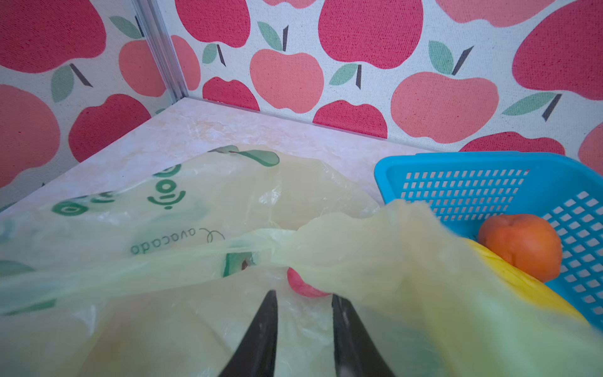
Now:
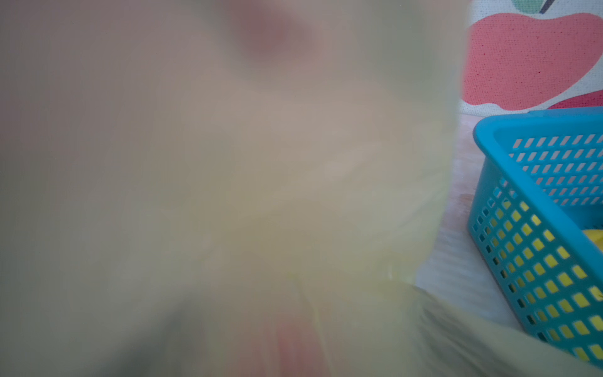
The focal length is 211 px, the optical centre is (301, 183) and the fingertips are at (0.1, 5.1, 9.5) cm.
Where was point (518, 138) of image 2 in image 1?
[408, 172]
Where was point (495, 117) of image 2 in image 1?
[390, 157]
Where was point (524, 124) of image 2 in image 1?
[413, 162]
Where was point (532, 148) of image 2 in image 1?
[420, 179]
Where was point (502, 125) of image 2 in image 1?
[396, 163]
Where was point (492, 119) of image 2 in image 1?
[388, 159]
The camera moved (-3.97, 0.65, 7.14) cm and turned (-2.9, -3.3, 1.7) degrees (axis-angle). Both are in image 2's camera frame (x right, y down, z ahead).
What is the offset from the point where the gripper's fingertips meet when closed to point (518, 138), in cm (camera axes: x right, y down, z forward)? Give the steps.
Match in image 1: (408, 172)
Lens distortion: small
With the camera's turn undone = (408, 172) rotated by (2.9, 3.3, -1.7) degrees = (424, 157)
Disparity in x = 424 - 518 = -94 px
Pixels from centre = 424 - 301 = 123 px
Depth = (focal length * move right - pixels from centre * move ahead) / disparity = (211 * (-3.97) - 123 * 7.14) / (-94) = (-837.67 - 878.22) / (-94) = -1715.89 / (-94) = 18.3 cm
Right of the camera ~ 18.8 cm
Down from the camera ~ -3.6 cm
From the fingertips = (right, down, depth) - fingertips = (18.8, -3.6, 18.3) - (0.1, 5.1, 9.5) = (18.7, -8.7, 8.8) cm
Between the fingers? no
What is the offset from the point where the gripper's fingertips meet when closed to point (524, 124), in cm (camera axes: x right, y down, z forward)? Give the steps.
Match in image 1: (413, 162)
Lens distortion: small
With the camera's turn undone = (413, 162) rotated by (2.9, 3.3, -1.7) degrees = (429, 147)
Disparity in x = 429 - 524 = -95 px
Pixels from centre = 429 - 301 = 128 px
Depth = (focal length * move right - pixels from centre * move ahead) / disparity = (211 * (-3.97) - 128 * 7.14) / (-95) = (-837.67 - 913.92) / (-95) = -1751.59 / (-95) = 18.4 cm
Right of the camera ~ 19.4 cm
Down from the camera ~ -4.8 cm
From the fingertips = (right, down, depth) - fingertips = (19.4, -4.8, 18.4) - (0.1, 5.1, 9.5) = (19.3, -9.9, 8.9) cm
Between the fingers? no
